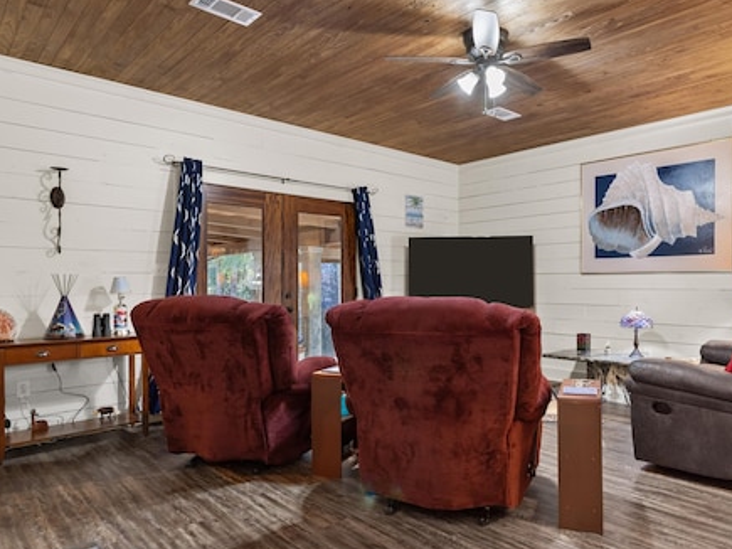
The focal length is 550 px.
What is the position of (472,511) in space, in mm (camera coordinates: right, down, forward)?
(528, 1170, 2664)

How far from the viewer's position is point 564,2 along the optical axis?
2.97m

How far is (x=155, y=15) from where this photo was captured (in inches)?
135

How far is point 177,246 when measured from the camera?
4.71 metres

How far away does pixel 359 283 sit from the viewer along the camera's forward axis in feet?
20.1

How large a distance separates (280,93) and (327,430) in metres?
2.82

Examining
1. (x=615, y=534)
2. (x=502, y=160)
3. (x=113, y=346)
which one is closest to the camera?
(x=615, y=534)

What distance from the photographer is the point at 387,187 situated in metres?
6.33

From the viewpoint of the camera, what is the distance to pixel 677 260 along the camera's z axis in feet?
15.8

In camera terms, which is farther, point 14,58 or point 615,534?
point 14,58

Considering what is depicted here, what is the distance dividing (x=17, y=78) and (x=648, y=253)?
530 centimetres

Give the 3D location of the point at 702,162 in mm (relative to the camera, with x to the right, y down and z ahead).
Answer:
(3018, -1005, 4654)

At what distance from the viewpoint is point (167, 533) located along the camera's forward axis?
2.62m

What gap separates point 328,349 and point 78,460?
2576 mm

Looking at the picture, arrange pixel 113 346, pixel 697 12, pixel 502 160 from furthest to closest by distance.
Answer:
1. pixel 502 160
2. pixel 113 346
3. pixel 697 12

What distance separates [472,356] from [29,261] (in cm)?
341

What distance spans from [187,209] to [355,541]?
3.22m

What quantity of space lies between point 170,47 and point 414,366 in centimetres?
280

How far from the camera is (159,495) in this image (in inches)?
121

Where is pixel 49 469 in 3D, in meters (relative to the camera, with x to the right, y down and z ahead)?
(-1.90, 1.19, 3.58)

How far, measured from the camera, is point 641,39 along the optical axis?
3.35 metres

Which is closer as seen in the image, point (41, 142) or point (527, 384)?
point (527, 384)

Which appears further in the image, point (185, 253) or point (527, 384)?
point (185, 253)
